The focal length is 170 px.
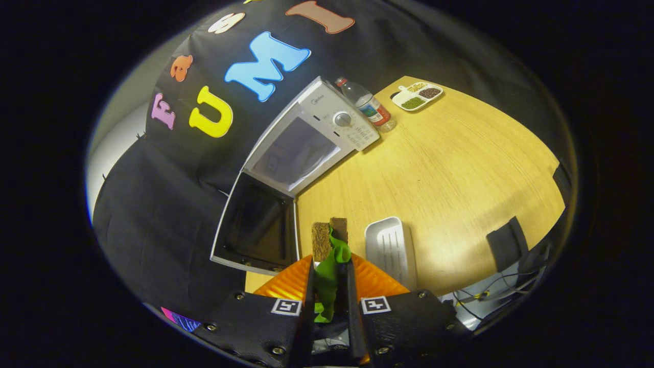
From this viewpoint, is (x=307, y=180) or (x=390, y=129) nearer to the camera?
(x=390, y=129)

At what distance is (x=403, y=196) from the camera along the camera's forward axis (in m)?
0.315

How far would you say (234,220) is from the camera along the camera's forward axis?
13.38 inches

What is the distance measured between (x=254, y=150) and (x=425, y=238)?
490mm

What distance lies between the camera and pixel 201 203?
907 millimetres

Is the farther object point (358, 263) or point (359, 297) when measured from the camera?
point (358, 263)

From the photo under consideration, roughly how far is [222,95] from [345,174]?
755 millimetres

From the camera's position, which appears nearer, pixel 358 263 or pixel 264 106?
pixel 358 263

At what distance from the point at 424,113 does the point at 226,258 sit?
0.611 meters

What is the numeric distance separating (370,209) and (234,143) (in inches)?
33.35

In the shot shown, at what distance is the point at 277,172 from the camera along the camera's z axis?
0.539 meters

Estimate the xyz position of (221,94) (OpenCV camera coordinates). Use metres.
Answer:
(-0.541, -0.543, 0.549)

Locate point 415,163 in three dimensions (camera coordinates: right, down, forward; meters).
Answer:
(0.182, -0.068, 0.327)

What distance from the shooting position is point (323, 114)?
35.2cm

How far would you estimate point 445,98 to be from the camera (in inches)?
12.50

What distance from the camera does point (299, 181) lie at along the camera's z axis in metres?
0.571

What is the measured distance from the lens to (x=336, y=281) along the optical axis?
111mm

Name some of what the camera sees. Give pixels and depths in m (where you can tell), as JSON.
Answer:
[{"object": "white tray", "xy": [391, 248], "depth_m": 0.262}, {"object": "tabletop", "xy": [450, 173], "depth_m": 0.259}, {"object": "food", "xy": [326, 248]}, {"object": "microwave", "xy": [316, 138], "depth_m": 0.452}]
